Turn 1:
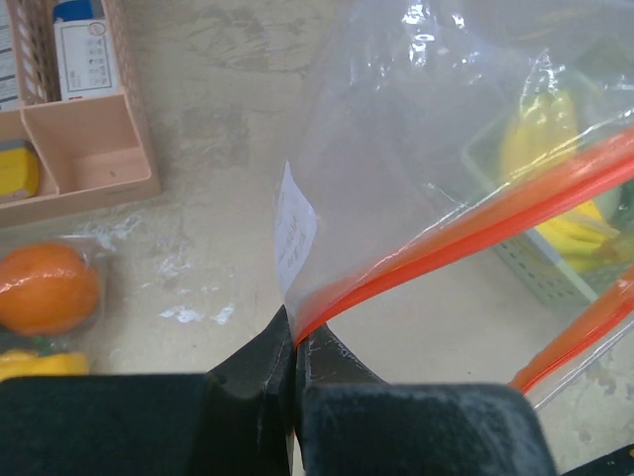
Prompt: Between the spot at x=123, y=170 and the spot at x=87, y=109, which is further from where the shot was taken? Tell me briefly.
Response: Probably the spot at x=123, y=170.

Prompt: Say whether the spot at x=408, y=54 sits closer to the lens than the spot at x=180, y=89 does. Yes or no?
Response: No.

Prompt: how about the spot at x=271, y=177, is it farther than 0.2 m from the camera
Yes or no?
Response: Yes.

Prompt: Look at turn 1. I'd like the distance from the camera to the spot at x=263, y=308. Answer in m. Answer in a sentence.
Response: That's 0.391 m.

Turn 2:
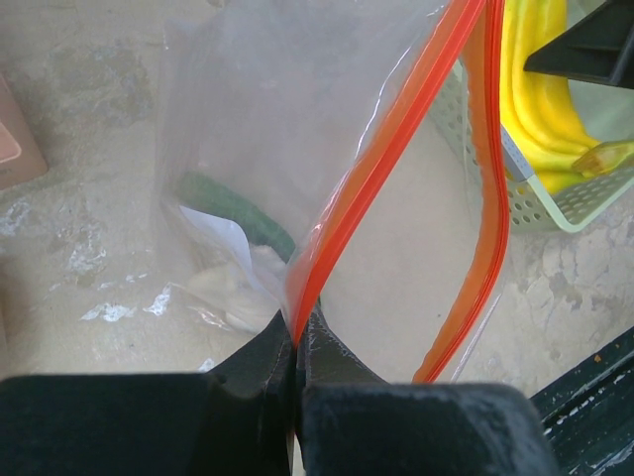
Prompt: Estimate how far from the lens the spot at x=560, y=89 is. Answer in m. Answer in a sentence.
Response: I'd say 0.363 m.

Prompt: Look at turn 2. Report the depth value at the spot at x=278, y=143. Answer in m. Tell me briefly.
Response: Roughly 0.353 m.

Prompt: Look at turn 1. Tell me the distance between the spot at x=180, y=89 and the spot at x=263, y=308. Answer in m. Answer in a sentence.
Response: I get 0.272 m.

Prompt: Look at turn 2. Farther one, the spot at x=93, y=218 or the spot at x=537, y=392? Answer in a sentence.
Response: I'd go with the spot at x=537, y=392.

